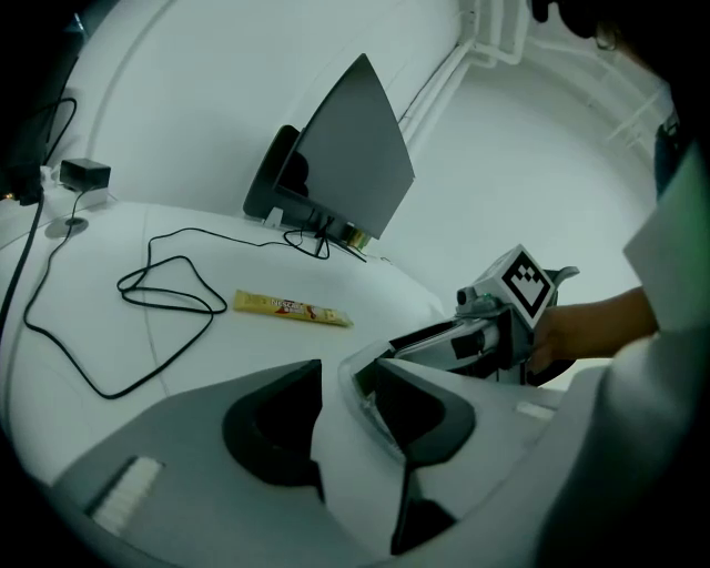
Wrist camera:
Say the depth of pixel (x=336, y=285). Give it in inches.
Roughly 13.2 inches
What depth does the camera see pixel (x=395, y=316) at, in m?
Roughly 0.358 meters
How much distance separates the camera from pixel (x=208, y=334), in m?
Roughly 0.105 meters
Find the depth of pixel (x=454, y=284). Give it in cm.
Roughly 107.2 centimeters
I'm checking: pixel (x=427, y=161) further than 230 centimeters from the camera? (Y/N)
N
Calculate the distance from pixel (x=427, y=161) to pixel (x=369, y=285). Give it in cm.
Roughly 115.5 centimeters
